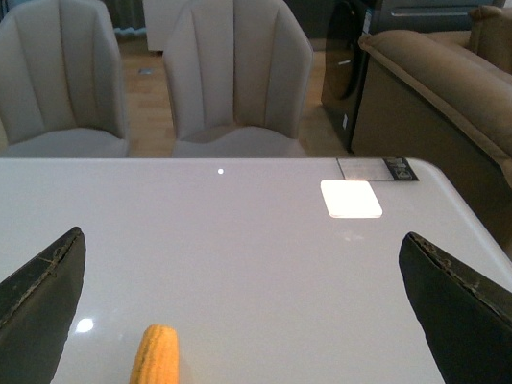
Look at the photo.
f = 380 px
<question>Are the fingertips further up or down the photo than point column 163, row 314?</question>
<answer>In the photo, the fingertips appear further up.</answer>
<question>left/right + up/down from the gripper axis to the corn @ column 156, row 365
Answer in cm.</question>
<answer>Move the gripper 6.0 cm left and 28.0 cm down.</answer>
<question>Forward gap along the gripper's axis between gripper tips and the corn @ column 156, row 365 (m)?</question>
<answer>0.137 m.</answer>
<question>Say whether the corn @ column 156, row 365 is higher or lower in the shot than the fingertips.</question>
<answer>The corn @ column 156, row 365 is lower in the shot.</answer>
